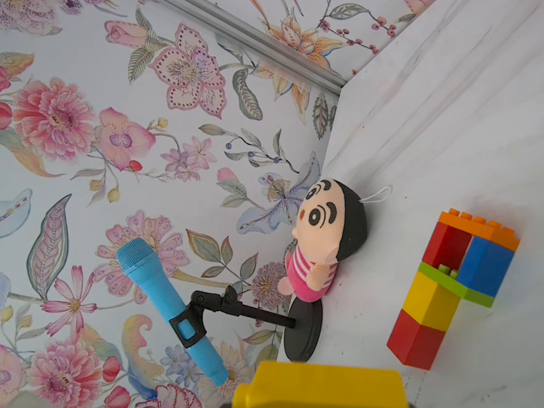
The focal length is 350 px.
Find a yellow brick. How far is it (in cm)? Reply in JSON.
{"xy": [430, 304], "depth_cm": 30.4}
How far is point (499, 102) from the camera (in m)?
0.346
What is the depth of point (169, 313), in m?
0.492
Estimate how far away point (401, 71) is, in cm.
54.6
